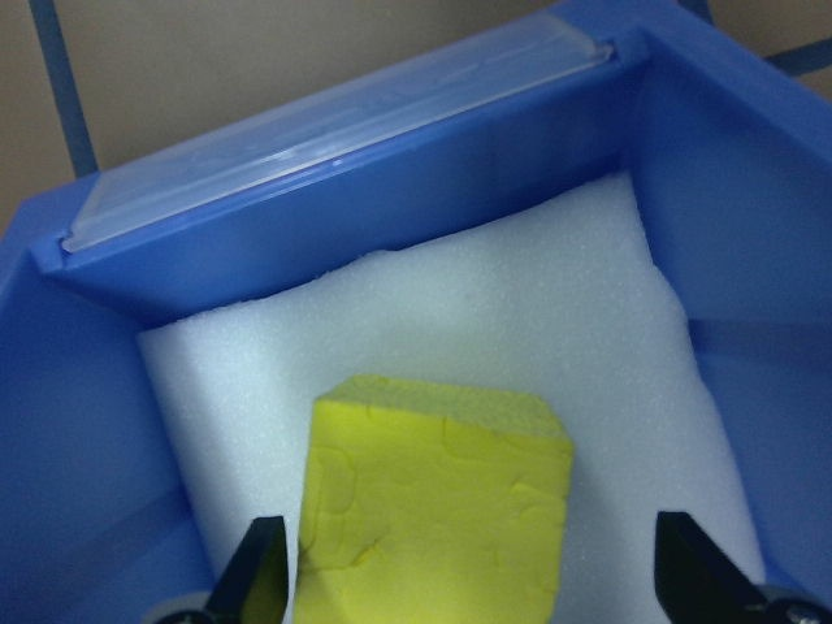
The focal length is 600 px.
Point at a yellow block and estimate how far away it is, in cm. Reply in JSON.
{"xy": [434, 512], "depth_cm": 13.4}
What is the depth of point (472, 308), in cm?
19.2
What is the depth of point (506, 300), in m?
0.19
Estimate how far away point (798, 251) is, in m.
0.12
